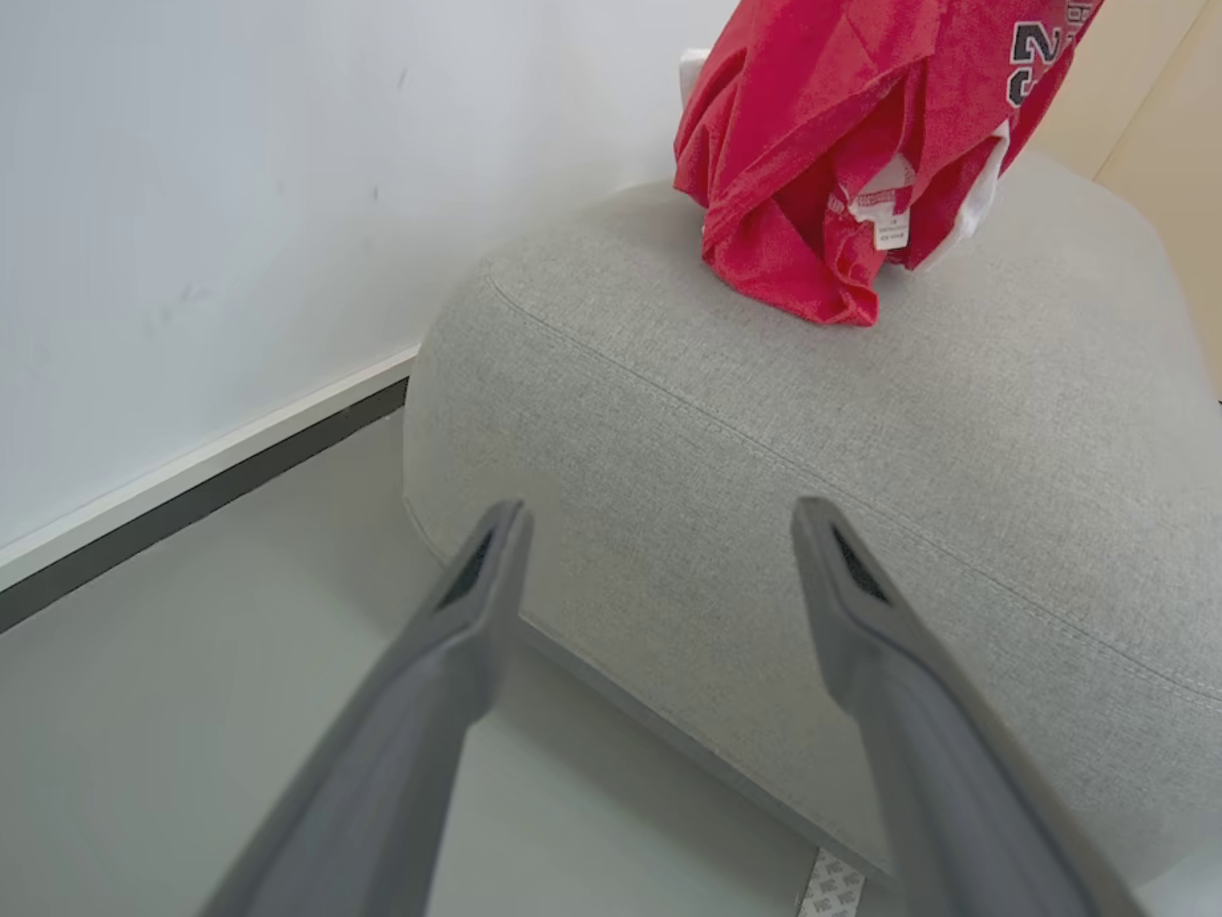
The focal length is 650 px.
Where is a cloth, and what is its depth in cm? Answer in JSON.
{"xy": [885, 68], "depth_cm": 30.3}
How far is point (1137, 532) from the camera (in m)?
0.34
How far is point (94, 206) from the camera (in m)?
0.40
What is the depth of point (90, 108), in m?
0.37
